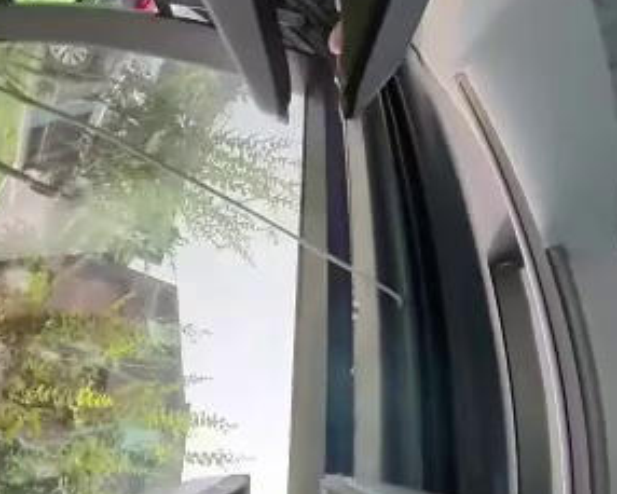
How far does the bar at (311, 348) lie from the point of view of this shot?
(A) 21.6 cm
(B) 195.3 cm
(C) 93.7 cm
(D) 44.9 cm
Answer:
A
I'd like to know which is nearer the camera: the point at (316, 400) or the point at (514, 126).
(A) the point at (316, 400)
(B) the point at (514, 126)
Answer:
A
how far away is the bar at (311, 348) from the point at (514, 126)
(A) 96.6 cm
(B) 50.7 cm
Answer:
B
Given the point at (385, 98) and the point at (326, 48), return the one farther from the camera.
(A) the point at (326, 48)
(B) the point at (385, 98)
Answer:
A
What's the depth to the point at (335, 134)?
(A) 32.8 cm
(B) 233.3 cm
(C) 63.1 cm
(D) 121.3 cm
Answer:
A
Report the depth value at the point at (225, 117).
(A) 107.3 cm
(B) 19.4 cm
(C) 34.3 cm
(D) 60.6 cm
Answer:
C
